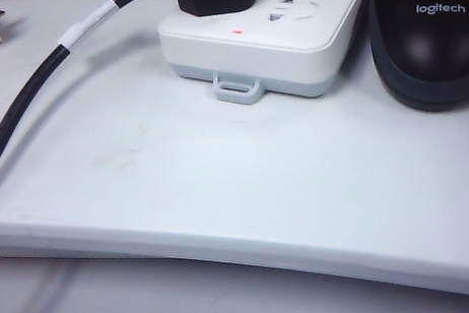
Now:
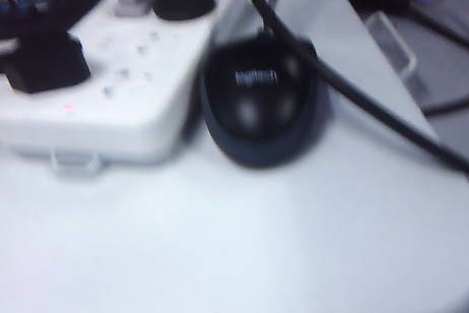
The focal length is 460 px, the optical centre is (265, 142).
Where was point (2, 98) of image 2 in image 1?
[171, 17]
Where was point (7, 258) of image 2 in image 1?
[178, 171]
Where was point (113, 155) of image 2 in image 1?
[274, 84]
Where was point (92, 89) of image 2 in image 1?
[259, 15]
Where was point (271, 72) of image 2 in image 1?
[459, 7]
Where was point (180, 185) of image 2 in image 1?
[342, 120]
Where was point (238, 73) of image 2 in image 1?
[419, 6]
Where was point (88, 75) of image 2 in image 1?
[254, 1]
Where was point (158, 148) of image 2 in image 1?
[323, 80]
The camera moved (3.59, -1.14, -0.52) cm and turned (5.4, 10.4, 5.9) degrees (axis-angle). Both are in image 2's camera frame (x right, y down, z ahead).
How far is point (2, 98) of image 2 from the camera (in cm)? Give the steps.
Same point in image 1: (171, 17)
Lens distortion: small
Without the rotation = (171, 17) rotated by (-5.4, -10.4, -5.9) degrees = (72, 72)
Shift in x = 72 − 2 = 70 px
Pixels from centre = 72 − 265 = -193 px
Depth = (focal length × move right − pixels from centre × move ahead) / shift = (460 × 3.59 − (-193) × (-0.52)) / 70 = (1651.4 − 100.36) / 70 = 1551.04 / 70 = 22.2 cm
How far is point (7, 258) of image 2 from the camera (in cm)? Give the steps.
Same point in image 1: (178, 171)
Lens distortion: small
Without the rotation = (178, 171) rotated by (-5.4, -10.4, -5.9) degrees = (92, 232)
Shift in x = 92 − 7 = 85 px
Pixels from centre = 92 − 265 = -173 px
Depth = (focal length × move right − pixels from centre × move ahead) / shift = (460 × 3.59 − (-173) × (-0.52)) / 85 = (1651.4 − 89.96) / 85 = 1561.44 / 85 = 18.4 cm
